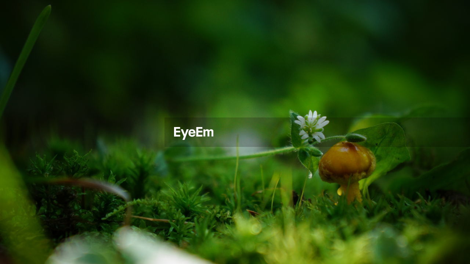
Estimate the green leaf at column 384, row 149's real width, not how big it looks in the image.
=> 1.5 cm
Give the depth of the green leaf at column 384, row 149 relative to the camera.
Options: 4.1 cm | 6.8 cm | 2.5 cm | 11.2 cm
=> 11.2 cm
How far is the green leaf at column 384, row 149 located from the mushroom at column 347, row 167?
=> 1.7 cm
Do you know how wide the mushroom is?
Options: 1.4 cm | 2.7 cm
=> 1.4 cm
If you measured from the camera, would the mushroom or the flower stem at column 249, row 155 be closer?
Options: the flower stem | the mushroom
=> the mushroom
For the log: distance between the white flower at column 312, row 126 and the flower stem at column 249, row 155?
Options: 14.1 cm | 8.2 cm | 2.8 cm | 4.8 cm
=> 2.8 cm
